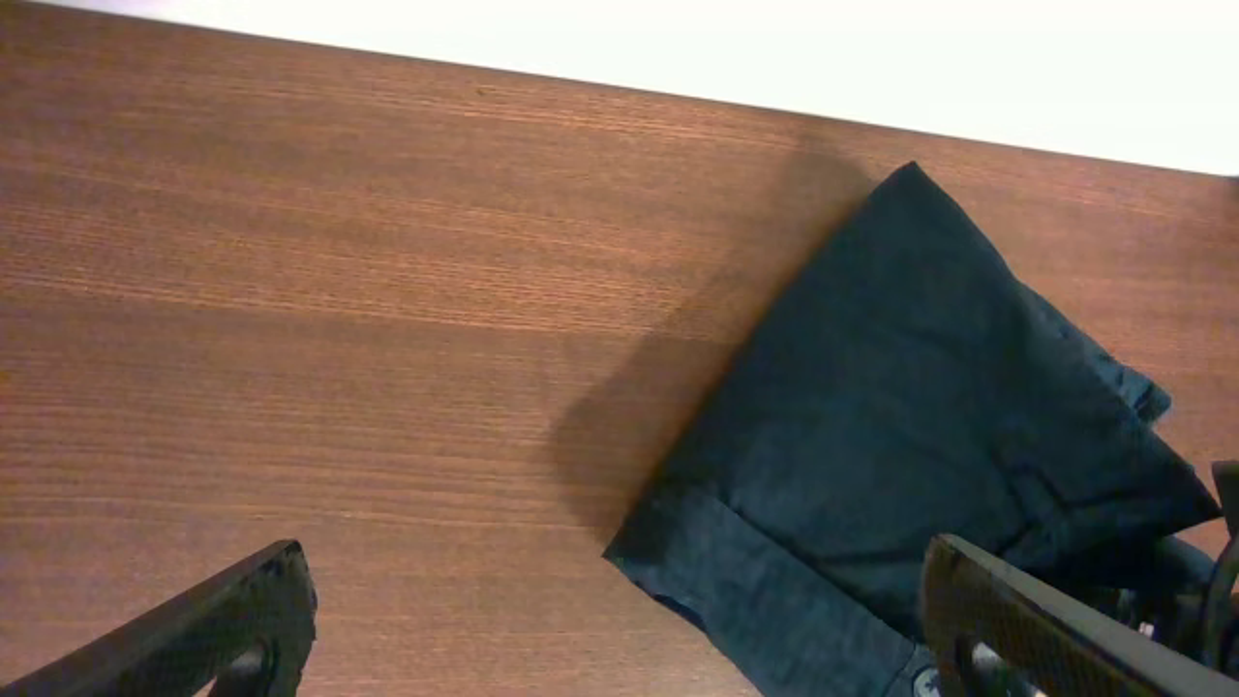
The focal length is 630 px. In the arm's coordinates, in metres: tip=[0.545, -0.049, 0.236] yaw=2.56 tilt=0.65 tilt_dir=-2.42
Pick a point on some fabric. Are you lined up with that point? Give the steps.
Fabric: at (922, 413)
Where the gripper would land if it went straight down: (528, 489)
Gap right in the image ≈ 0.223 m
Gap up in the image ≈ 0.044 m
Image right, in the arm's axes = (cos(yaw), sin(yaw)) = (cos(2.56), sin(2.56)) = (-0.836, 0.549)
Image up, in the arm's axes = (-sin(yaw), cos(yaw)) = (-0.549, -0.836)
Move = gap right × image right + gap up × image up = 0.223 × (-0.836, 0.549) + 0.044 × (-0.549, -0.836) = (-0.211, 0.086) m
New position = tip + move = (0.545, -0.049) + (-0.211, 0.086) = (0.334, 0.037) m
Length of the move = √((-0.211)² + 0.086²) = 0.228 m
Lined up (within 0.02 m)? 0.228 ≥ 0.02, so no
